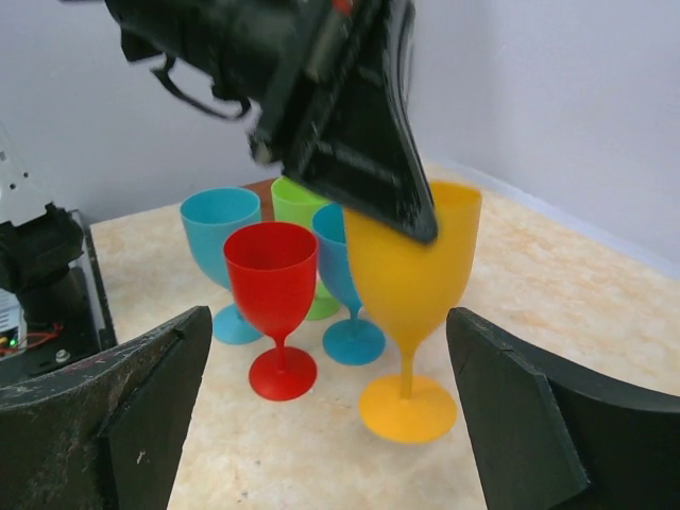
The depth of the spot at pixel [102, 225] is 28.3 in.
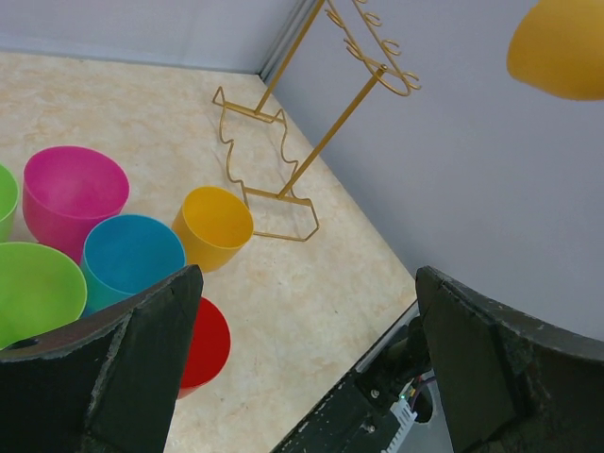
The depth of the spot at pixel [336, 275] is 28.1 in.
